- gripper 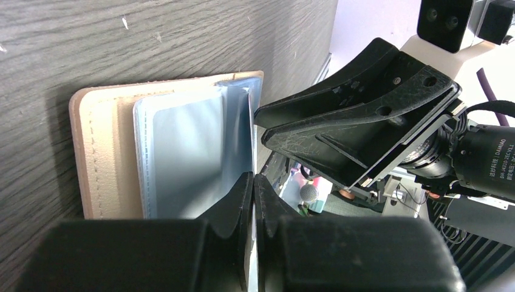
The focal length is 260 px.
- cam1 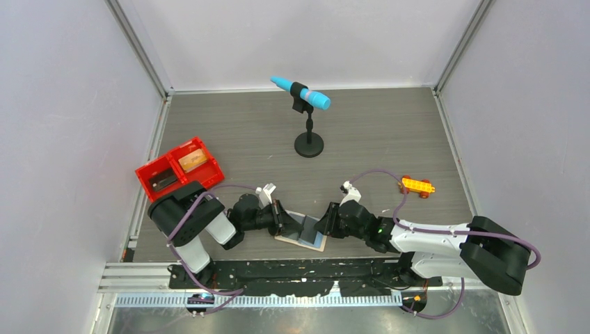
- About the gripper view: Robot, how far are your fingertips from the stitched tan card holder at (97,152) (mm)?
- The gap is 86 mm.
